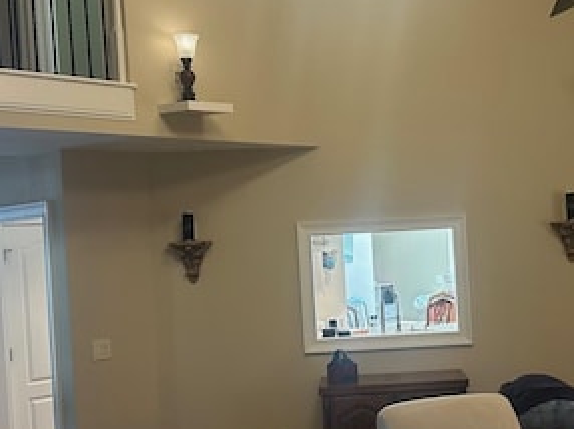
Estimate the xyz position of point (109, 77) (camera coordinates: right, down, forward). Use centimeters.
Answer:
(-98, -76, 494)

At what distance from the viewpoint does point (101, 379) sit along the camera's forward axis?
5420 millimetres

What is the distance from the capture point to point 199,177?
5764 mm

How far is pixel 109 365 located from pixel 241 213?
51.3 inches

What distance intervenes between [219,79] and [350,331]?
6.25ft

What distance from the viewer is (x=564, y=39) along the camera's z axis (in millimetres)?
5411

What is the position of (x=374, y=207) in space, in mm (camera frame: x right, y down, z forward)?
(595, -46, 5689)

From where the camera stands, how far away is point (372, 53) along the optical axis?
5.69m

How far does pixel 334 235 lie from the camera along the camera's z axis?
5.83 meters

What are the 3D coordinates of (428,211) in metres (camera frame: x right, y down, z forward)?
(0.96, -0.02, 5.63)

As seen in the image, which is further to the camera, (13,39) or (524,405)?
(13,39)

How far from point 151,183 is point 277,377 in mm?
1554

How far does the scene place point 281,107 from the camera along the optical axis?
5.55 m

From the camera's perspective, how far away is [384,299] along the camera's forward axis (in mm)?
5880

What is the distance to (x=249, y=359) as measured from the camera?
571 cm

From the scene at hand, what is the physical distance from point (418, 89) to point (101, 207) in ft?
7.22

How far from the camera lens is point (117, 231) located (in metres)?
5.59

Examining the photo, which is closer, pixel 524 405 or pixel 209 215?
pixel 524 405

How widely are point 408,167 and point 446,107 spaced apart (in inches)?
18.7

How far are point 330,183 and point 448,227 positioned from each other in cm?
86

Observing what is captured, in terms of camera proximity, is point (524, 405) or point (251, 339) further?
point (251, 339)
